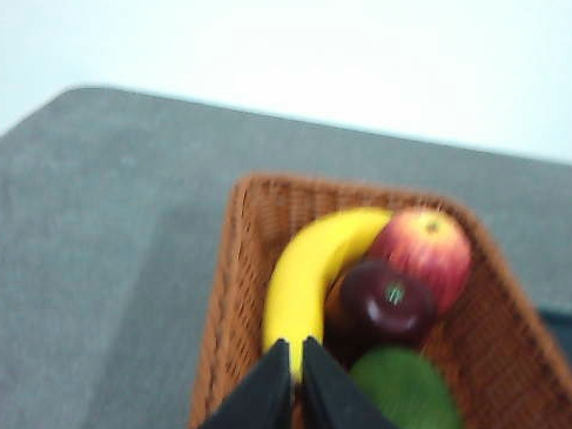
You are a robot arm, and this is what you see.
### Roughly how far is the basket seen at [511, 341] from the maroon fruit seen at [385, 302] in the actual scene?
a: 4.2 centimetres
b: 8.4 centimetres
c: 16.9 centimetres
d: 2.1 centimetres
b

### Looking at this photo, would you say pixel [159, 199] is nearer to the camera than the maroon fruit seen at [385, 302]?
a: No
b: Yes
a

### What's the z-distance of pixel [35, 92] from the camera?
a: 24.4 centimetres
b: 72.5 centimetres
c: 125.1 centimetres
d: 42.1 centimetres
b

